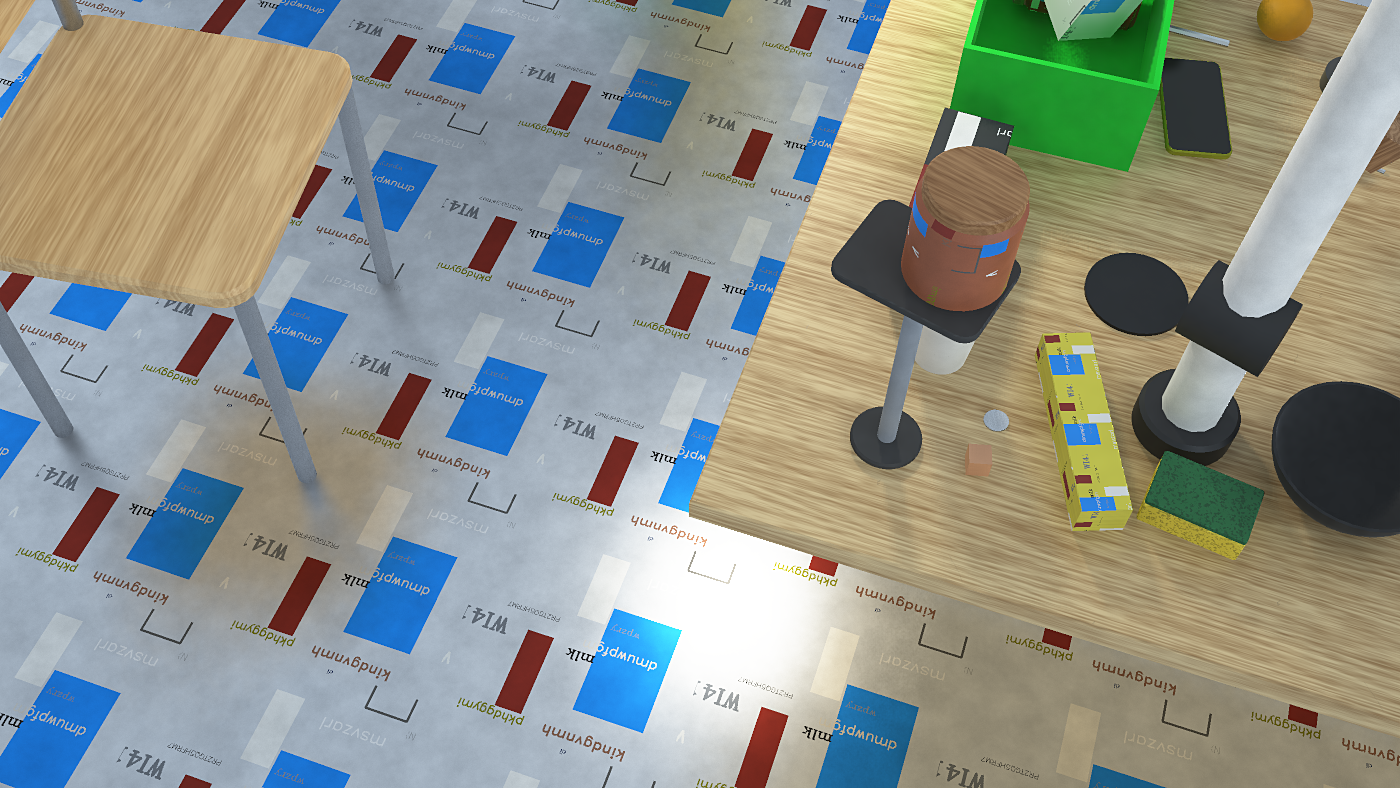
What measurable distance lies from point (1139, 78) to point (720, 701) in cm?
96.5

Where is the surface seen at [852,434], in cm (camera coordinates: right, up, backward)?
(14.2, -3.8, -140.6)

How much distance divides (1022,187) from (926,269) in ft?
0.309

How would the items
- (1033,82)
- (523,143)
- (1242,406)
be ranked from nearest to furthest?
1. (1242,406)
2. (1033,82)
3. (523,143)

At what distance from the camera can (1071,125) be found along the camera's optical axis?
1.584 metres

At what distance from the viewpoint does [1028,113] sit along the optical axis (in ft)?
5.210

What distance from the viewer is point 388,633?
2.082 metres

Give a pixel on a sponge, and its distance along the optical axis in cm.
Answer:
(1201, 505), 134.1 cm

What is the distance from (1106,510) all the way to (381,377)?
1.312 metres

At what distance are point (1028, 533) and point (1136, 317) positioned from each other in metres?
0.280

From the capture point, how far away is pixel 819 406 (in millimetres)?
1433

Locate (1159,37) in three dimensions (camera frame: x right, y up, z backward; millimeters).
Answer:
(481, 373, -1578)

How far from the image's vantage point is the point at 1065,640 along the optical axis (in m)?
2.103

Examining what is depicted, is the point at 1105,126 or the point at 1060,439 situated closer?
the point at 1060,439

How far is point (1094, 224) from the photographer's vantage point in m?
1.571

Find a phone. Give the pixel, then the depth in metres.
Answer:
(1194,109), 1.658 metres

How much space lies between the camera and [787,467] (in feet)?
4.572

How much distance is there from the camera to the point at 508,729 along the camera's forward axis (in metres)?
2.009

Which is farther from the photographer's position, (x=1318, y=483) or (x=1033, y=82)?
(x=1033, y=82)
